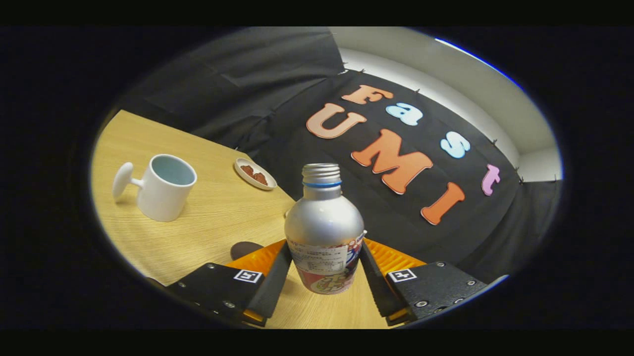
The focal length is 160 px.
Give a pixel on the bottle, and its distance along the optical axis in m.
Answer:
(324, 232), 0.103 m

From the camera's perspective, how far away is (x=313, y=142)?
884 millimetres

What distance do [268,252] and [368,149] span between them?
2.534 feet

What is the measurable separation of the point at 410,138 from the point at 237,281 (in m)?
0.90

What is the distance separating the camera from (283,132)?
0.93m

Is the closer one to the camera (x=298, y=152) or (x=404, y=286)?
(x=404, y=286)

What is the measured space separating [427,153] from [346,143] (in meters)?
0.44

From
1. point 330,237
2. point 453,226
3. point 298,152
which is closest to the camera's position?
point 330,237

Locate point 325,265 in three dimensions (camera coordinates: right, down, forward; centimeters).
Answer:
(0.2, 7.1, 11.0)

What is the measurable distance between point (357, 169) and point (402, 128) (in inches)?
14.22

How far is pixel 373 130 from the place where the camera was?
2.576 feet

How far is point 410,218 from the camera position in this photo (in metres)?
0.69

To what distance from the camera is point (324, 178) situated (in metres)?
0.11

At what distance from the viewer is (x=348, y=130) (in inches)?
32.50

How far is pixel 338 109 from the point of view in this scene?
0.85 m

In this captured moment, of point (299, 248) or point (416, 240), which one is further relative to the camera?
point (416, 240)

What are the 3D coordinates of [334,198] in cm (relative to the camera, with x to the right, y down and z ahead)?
(0.9, 1.1, 11.6)

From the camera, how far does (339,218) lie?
0.355 ft
